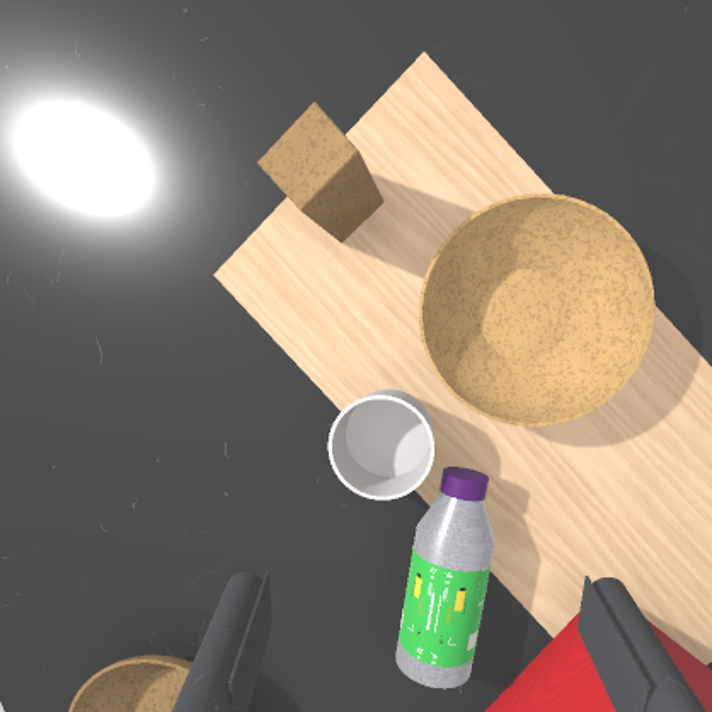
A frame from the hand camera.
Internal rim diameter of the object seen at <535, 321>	13cm
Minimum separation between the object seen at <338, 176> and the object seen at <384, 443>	10cm
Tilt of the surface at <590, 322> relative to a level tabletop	40°
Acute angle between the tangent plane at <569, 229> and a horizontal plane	49°
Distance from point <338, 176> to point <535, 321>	16cm
